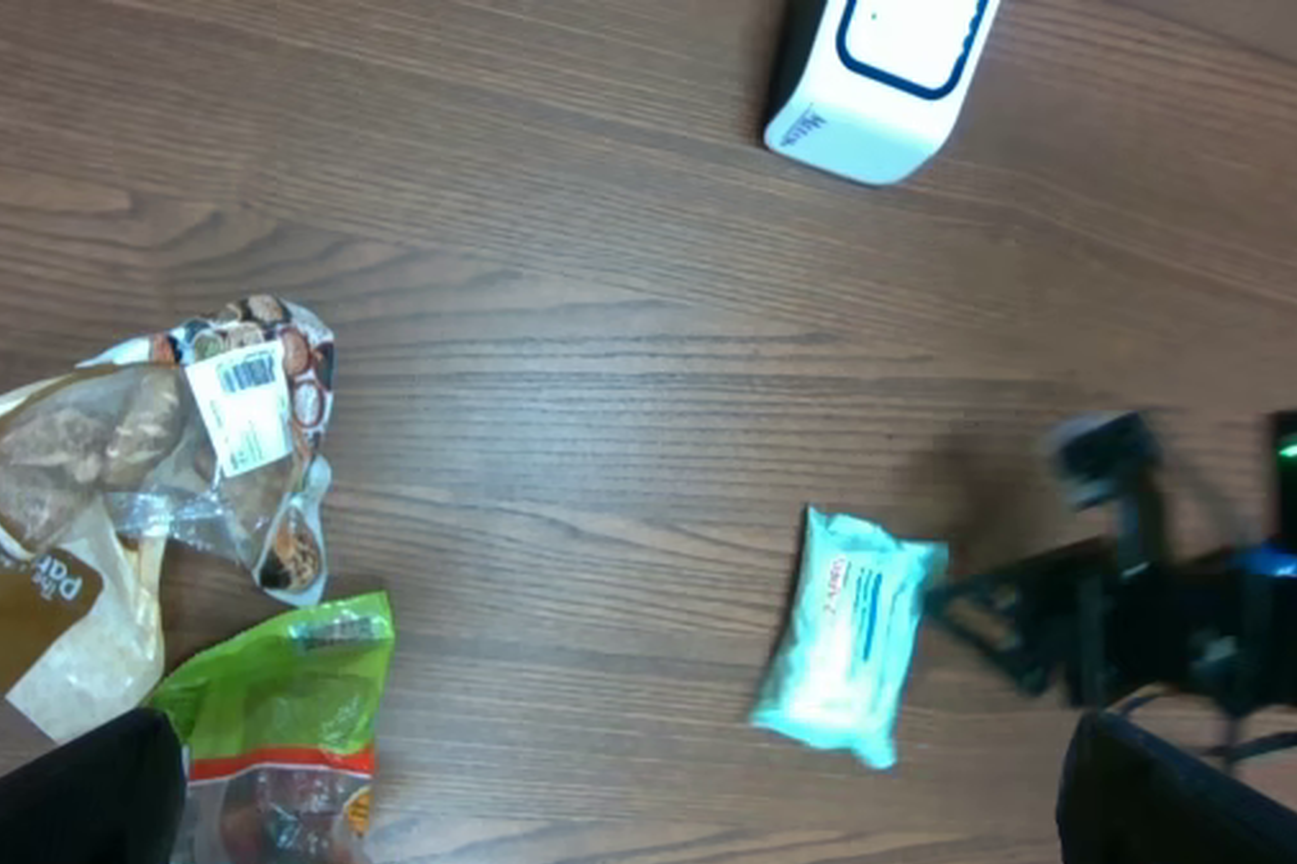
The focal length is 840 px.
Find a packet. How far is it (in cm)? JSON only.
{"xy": [829, 696], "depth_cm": 46.8}
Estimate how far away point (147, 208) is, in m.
0.392
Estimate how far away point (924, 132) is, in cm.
43.3
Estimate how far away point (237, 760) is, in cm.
35.7
